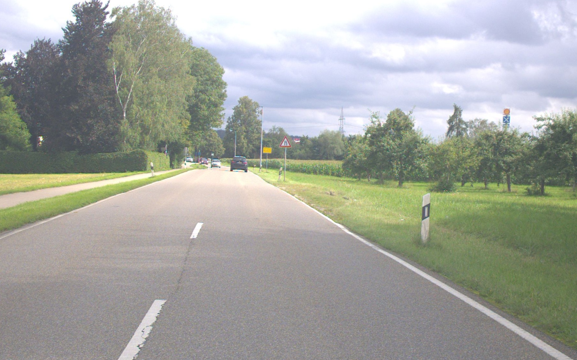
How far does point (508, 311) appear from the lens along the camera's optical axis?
35.8ft

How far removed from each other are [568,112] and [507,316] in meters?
67.6

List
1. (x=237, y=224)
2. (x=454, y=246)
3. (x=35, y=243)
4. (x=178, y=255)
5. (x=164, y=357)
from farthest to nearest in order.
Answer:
(x=237, y=224)
(x=454, y=246)
(x=35, y=243)
(x=178, y=255)
(x=164, y=357)

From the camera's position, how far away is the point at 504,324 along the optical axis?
9.96 meters

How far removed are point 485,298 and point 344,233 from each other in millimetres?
10013

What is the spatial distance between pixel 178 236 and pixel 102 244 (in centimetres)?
206

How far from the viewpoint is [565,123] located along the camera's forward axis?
75669mm

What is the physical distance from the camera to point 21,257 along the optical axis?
15579 millimetres

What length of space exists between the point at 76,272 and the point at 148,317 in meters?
3.79

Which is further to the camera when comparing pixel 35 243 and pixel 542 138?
pixel 542 138

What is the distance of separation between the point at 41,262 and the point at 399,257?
5.36 metres

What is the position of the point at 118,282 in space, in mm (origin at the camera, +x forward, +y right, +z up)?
(12935, -1981, -1192)

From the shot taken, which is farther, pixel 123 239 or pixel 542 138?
pixel 542 138

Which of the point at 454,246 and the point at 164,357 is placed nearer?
the point at 164,357

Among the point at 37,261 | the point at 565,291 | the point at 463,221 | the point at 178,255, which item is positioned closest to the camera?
the point at 565,291

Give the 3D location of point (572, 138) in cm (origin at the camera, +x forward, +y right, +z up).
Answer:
(7584, 1947, 286)

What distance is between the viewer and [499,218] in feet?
86.9

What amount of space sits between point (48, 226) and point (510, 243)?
8.73 metres

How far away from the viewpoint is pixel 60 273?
1380cm

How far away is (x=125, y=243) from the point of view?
58.0 feet

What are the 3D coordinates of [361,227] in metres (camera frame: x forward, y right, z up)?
(24.00, 1.59, -1.01)

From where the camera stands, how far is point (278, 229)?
22.0 m

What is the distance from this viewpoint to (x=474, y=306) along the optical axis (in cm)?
1119
